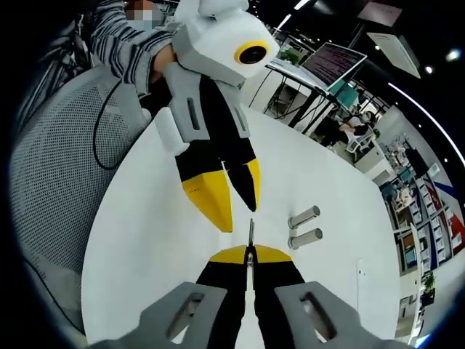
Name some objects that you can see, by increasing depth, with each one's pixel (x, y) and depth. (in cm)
1. metal cylinder: [316, 234]; 20.2 cm
2. metal cylinder: [313, 211]; 22.7 cm
3. white chair: [352, 142]; 186.3 cm
4. green potted plant: [288, 54]; 224.0 cm

